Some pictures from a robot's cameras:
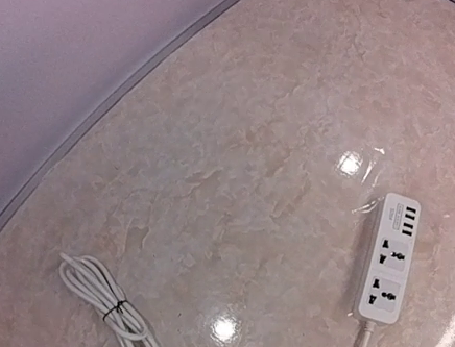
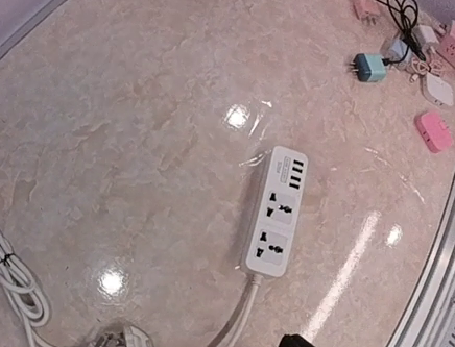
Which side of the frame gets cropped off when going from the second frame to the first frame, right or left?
right

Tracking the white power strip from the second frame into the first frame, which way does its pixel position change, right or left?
right

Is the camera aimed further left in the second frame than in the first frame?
no

